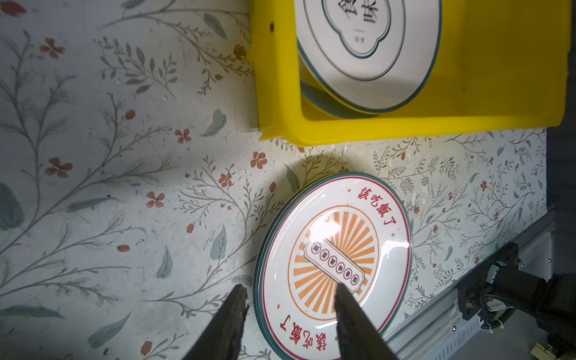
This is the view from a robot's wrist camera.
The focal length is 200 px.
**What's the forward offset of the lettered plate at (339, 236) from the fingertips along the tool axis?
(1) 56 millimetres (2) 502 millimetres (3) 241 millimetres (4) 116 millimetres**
(4)

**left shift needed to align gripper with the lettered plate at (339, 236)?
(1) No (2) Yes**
(1)

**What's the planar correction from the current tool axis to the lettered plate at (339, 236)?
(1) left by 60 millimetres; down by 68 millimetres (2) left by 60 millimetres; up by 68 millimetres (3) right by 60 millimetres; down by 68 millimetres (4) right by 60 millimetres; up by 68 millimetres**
(3)

